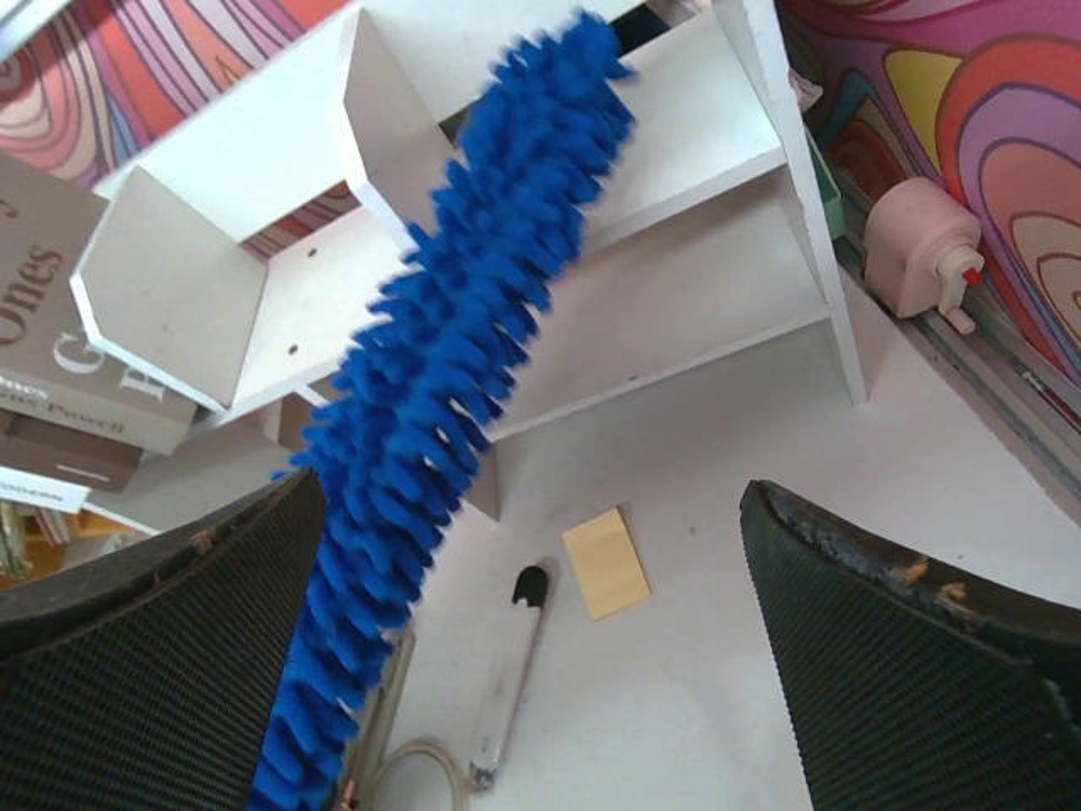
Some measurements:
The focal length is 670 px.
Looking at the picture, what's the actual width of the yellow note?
roughly 5.0 centimetres

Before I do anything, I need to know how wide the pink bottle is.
roughly 8.5 centimetres

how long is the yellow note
roughly 7.5 centimetres

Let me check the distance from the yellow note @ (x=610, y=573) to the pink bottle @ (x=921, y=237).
roughly 33.0 centimetres

